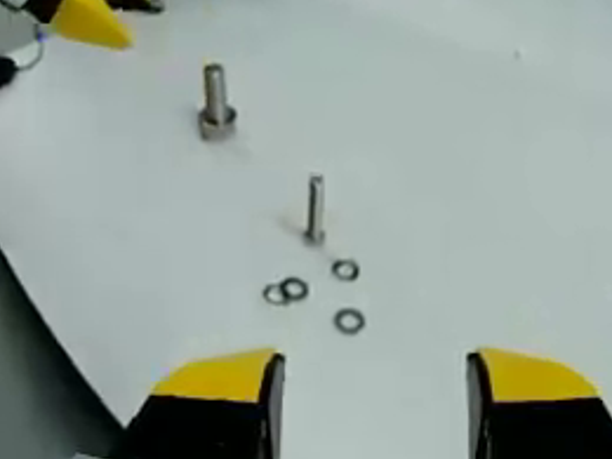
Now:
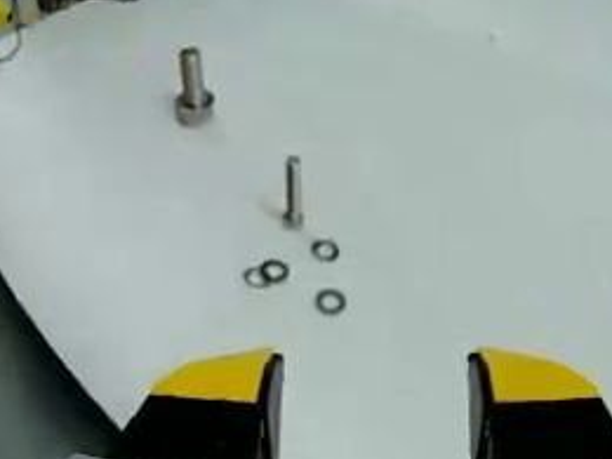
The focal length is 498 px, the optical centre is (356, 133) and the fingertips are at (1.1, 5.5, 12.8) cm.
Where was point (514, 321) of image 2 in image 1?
[519, 329]
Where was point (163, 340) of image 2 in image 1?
[176, 350]
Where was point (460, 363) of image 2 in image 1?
[460, 365]
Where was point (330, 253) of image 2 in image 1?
[350, 272]
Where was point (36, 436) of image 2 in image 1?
[46, 441]
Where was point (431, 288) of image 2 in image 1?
[447, 306]
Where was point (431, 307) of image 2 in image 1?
[442, 319]
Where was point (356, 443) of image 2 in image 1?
[365, 456]
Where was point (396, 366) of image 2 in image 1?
[409, 382]
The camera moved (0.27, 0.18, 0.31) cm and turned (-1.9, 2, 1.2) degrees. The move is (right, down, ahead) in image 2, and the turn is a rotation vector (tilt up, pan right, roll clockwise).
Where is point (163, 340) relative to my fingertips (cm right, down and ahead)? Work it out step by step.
In image 1: (176, 350)
Lens distortion: too large to triangulate
Depth ~ 26.5 cm
Right of the camera ~ -11.6 cm
Down from the camera ~ 12.4 cm
Offset = (right, down, depth) - fingertips = (-11.6, 12.4, 26.5) - (1.1, 5.5, 12.8) = (-12.7, 6.9, 13.7) cm
If I closed now, would that point be between the fingertips? no
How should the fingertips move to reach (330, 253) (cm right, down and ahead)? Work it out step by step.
In image 1: (350, 272)
Lens distortion: small
With the camera's turn undone = (350, 272) rotated by (1.9, -2, -1.2) degrees = (335, 255)
Shift in x = 335 - 330 = 5 px, too small to triangulate
Depth ~ 33.3 cm
Right of the camera ~ -1.8 cm
Down from the camera ~ 8.2 cm
Offset = (right, down, depth) - fingertips = (-1.8, 8.2, 33.3) - (1.1, 5.5, 12.8) = (-2.9, 2.7, 20.5) cm
If I closed now, would that point be between the fingertips? no
